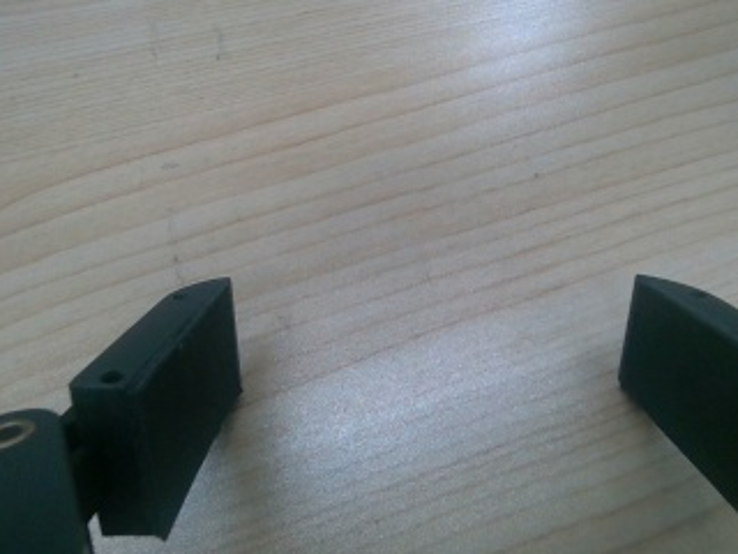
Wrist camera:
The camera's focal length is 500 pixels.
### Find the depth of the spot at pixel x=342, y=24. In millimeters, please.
Approximately 161mm

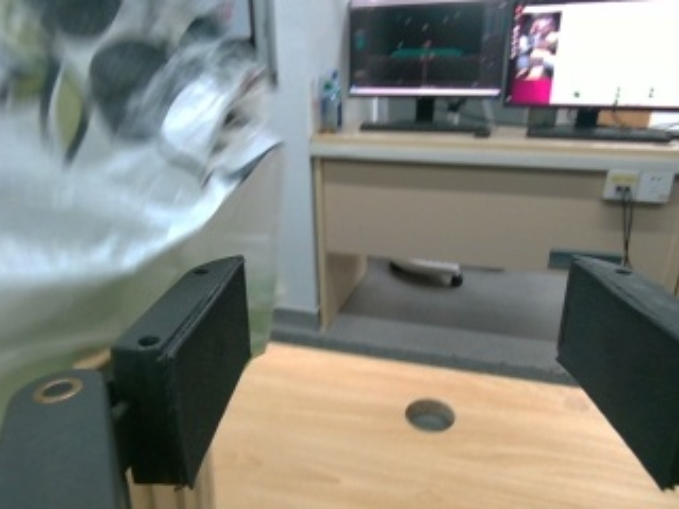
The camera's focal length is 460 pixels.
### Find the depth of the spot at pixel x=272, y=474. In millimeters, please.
Approximately 396mm

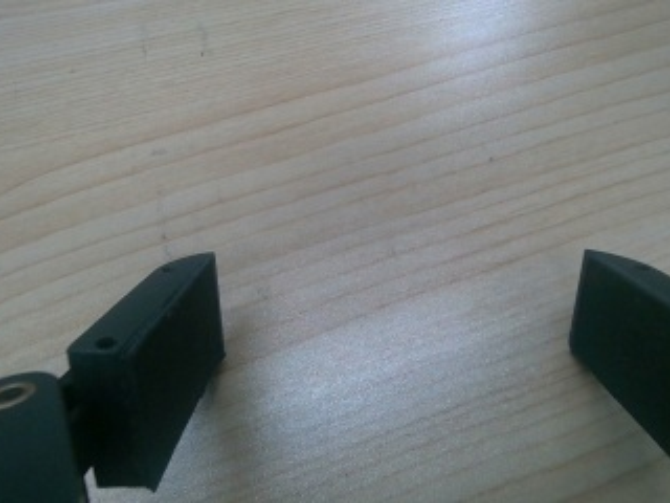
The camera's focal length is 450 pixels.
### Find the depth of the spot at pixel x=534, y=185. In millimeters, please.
Approximately 125mm

